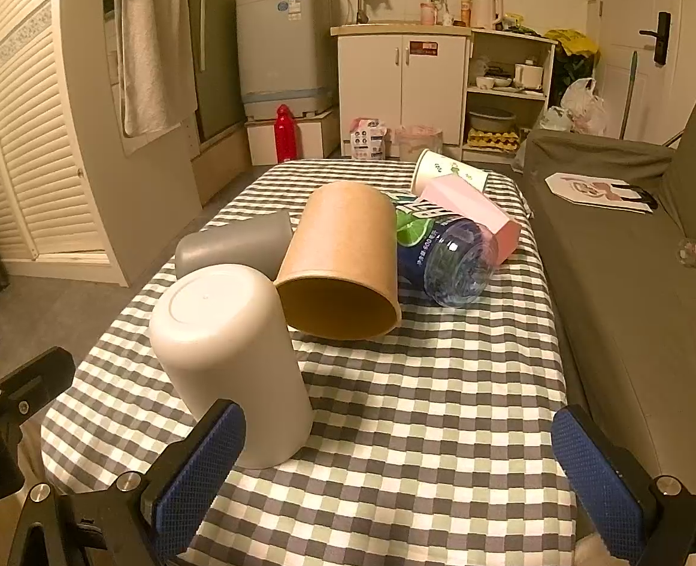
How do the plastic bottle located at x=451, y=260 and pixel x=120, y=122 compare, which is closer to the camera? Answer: the plastic bottle located at x=451, y=260
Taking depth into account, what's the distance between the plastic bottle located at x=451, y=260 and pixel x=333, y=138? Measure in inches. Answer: 81.4 inches
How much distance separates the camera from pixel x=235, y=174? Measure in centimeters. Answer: 204.3 centimeters
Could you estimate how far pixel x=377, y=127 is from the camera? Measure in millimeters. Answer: 1917 millimeters
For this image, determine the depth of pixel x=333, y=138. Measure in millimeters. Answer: 2136 millimeters
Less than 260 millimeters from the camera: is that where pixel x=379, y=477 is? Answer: yes
